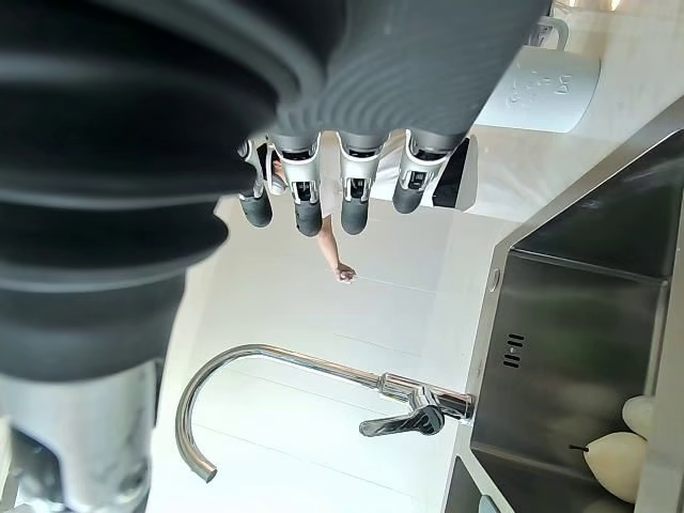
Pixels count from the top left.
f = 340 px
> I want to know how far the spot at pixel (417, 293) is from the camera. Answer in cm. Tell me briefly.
Around 122.6 cm.
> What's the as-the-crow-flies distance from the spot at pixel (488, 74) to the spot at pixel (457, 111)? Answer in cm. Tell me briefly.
Somewhere around 1.2 cm.
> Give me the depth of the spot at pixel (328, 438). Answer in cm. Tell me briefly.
Depth: 136.5 cm.
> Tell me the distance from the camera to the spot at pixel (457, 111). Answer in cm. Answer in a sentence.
I'd say 8.3 cm.
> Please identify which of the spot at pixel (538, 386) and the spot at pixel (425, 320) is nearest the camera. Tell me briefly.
Going with the spot at pixel (538, 386).
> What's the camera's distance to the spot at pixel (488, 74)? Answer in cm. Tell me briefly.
7.2 cm from the camera.
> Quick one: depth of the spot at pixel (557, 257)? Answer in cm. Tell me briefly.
Maybe 45.5 cm.
